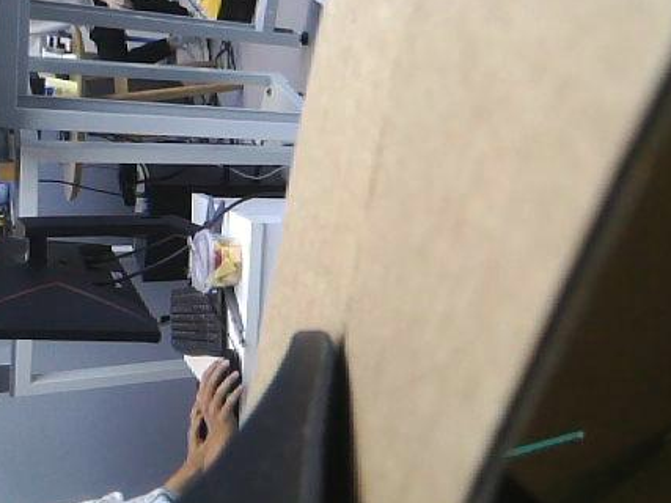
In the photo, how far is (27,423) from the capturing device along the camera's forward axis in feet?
10.702

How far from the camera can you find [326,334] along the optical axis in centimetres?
11.4

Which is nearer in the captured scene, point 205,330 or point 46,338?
point 46,338

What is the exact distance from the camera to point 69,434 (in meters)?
3.303

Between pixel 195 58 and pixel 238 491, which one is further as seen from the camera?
pixel 195 58

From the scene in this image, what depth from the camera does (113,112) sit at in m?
1.962

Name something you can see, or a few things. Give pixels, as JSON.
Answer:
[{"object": "board", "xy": [484, 156]}]

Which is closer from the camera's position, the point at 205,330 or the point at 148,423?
the point at 205,330

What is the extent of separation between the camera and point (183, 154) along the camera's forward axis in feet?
7.627

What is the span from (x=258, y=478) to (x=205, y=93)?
3590 mm

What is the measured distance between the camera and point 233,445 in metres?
0.086

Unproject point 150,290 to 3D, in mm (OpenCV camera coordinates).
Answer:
(-487, 99, 2076)

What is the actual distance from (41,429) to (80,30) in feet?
5.651

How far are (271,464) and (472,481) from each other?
0.022 metres

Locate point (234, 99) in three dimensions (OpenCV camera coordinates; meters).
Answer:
(-0.480, -0.724, 3.667)

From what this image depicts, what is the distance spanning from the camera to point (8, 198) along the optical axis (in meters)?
2.169

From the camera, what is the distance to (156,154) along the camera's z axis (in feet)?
7.449
